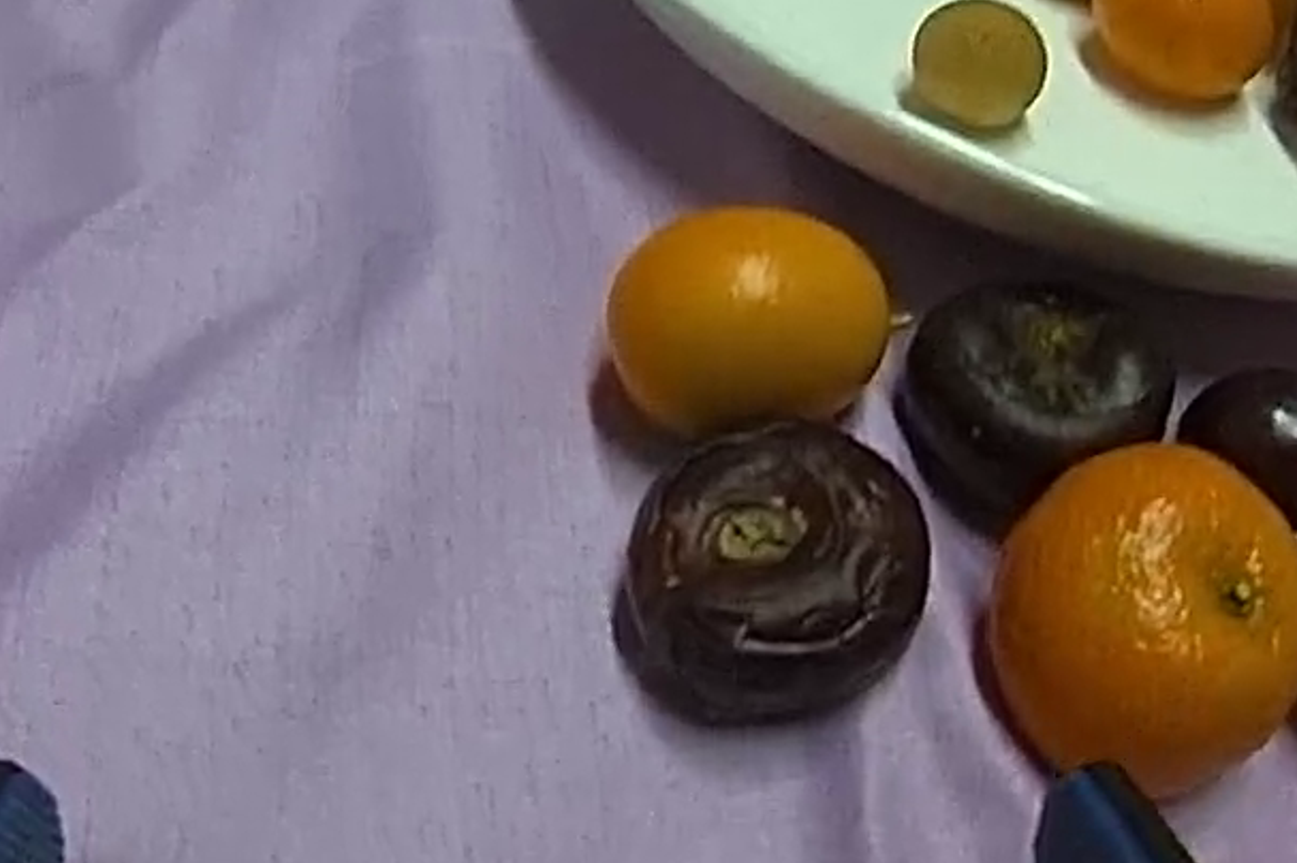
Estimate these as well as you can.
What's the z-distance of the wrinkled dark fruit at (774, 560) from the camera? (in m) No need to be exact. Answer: About 0.16 metres.
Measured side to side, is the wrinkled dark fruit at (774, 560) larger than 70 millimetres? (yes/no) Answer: No.
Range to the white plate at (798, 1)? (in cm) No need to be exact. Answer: About 26 centimetres.
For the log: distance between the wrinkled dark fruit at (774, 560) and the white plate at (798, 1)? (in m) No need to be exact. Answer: About 0.14 metres.
